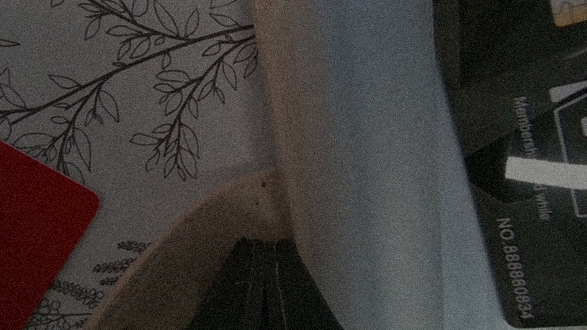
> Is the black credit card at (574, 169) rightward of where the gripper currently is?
Yes.
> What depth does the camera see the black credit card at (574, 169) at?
0.089 m.
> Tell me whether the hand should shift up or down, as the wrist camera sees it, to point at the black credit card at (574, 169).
Up.
